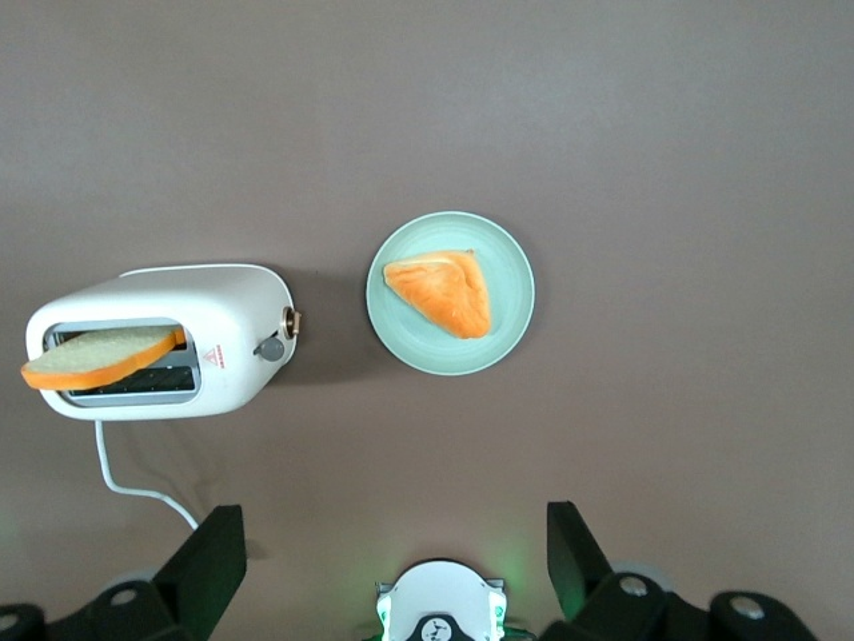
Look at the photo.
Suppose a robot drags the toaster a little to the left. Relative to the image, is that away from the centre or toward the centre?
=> away from the centre
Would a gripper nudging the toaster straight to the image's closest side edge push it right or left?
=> left
